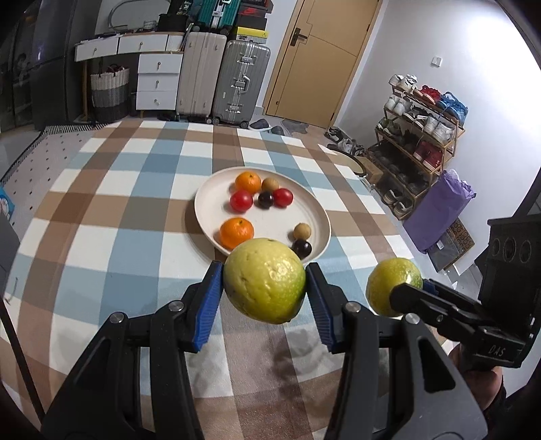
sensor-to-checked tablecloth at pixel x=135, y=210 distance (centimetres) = 25.3
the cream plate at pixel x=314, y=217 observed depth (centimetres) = 33.3
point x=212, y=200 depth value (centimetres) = 29.9
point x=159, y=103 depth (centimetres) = 136.1
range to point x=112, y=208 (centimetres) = 24.1
